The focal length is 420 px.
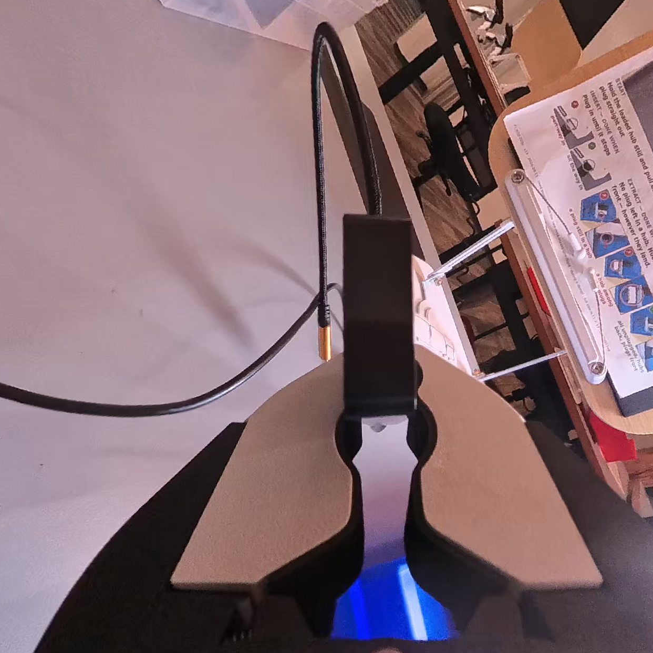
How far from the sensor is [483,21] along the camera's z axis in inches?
85.77

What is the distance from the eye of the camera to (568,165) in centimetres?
38.5

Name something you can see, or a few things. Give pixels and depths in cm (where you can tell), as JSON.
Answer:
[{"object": "braided cord", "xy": [319, 138]}, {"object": "black hub", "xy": [376, 312], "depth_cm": 7.8}]

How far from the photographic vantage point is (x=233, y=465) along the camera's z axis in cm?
8.5

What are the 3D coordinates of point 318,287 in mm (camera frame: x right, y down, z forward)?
(-2, -28, 356)

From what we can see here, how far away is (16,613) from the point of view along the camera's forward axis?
5.49 inches

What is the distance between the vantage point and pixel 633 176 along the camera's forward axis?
0.37m

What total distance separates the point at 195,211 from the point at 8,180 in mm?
95

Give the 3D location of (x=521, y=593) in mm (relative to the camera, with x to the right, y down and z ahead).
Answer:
(29, 39, 54)

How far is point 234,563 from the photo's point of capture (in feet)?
0.21

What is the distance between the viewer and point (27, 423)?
169 mm

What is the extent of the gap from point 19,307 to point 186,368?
2.73 inches

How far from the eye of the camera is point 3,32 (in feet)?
0.80
